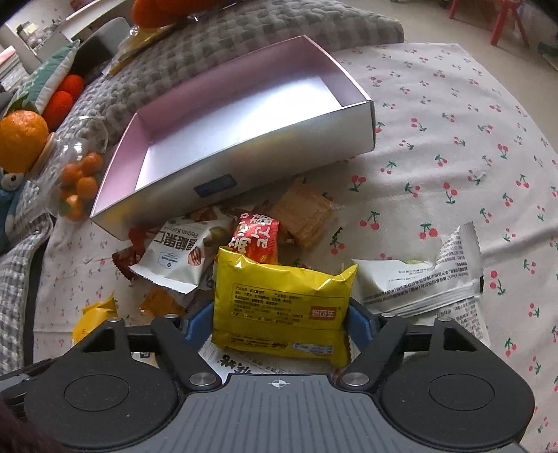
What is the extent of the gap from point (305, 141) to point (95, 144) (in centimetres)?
38.9

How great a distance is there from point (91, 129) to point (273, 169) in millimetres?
389

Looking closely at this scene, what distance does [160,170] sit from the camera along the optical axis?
27.4cm

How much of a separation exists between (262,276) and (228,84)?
0.283 metres

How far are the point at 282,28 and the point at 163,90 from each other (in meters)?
0.196

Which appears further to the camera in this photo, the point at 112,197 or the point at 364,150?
the point at 112,197

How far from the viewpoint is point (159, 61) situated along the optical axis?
0.310m

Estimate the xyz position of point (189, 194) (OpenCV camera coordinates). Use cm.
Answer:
(-7.0, -3.5, 19.3)

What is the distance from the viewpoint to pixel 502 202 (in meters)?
0.149

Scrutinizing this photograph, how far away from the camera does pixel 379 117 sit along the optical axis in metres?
0.216

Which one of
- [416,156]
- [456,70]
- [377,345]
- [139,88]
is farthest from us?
[139,88]

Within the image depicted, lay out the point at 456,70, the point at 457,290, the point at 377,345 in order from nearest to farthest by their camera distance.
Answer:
the point at 377,345
the point at 457,290
the point at 456,70

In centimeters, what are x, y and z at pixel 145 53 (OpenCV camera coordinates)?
(-26.2, -36.6, 36.0)

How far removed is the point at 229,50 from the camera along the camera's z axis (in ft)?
0.934

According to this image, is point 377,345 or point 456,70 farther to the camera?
point 456,70

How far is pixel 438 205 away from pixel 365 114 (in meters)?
0.086

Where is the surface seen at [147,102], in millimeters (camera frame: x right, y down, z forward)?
(-207, -214, 327)

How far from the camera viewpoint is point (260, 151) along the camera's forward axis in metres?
0.169

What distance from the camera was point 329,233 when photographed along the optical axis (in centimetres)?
18.8

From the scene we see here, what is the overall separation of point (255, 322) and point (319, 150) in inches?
4.92

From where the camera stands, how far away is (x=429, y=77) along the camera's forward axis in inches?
8.50

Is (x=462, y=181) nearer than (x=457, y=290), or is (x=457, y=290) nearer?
(x=457, y=290)

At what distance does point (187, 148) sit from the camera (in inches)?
10.86
